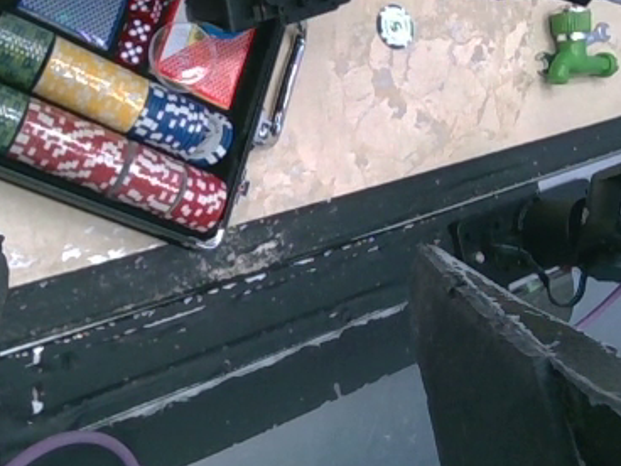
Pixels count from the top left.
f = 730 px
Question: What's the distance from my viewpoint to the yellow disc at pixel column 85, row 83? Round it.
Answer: 18 inches.

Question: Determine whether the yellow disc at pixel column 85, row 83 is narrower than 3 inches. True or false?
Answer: True.

